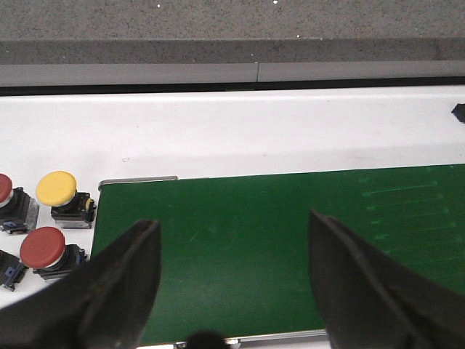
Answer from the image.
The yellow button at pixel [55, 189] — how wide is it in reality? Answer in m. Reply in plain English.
It's about 0.037 metres across.
